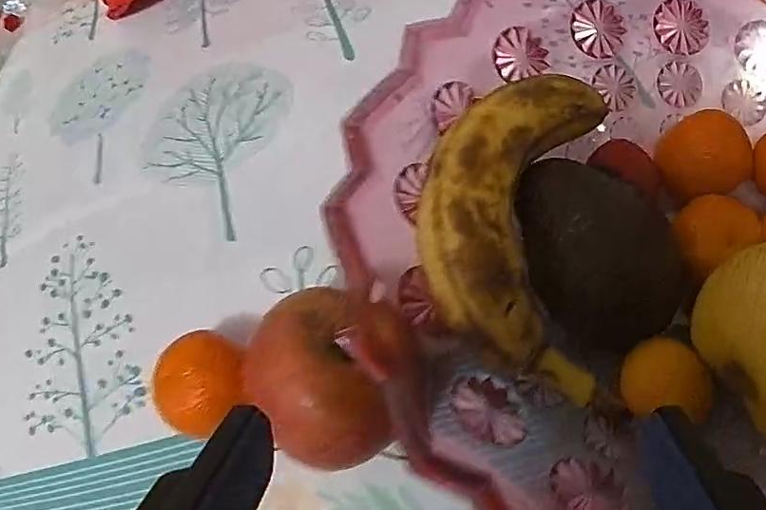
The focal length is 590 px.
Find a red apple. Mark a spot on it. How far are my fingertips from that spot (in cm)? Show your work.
Where the fingertips would meet: at (447, 415), depth ≈ 13.1 cm
Red apple: at (311, 380), depth ≈ 18.6 cm
Forward = object depth - fingertip depth = 18.6 - 13.1 = 5.5 cm
Right of the fingertips ≈ -4.5 cm
Down from the fingertips ≈ 0.4 cm
Distance = √(forward² + right² + down²) = √(5.5² + (-4.5)² + 0.4²) = 7.1 cm
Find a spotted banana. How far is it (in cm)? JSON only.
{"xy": [472, 209], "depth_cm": 19.4}
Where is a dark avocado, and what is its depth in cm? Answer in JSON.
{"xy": [596, 256], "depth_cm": 19.8}
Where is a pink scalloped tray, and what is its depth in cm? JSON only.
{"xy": [738, 38], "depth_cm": 24.7}
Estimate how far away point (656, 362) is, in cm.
19.0
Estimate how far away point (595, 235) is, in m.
0.199
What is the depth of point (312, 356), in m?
0.188
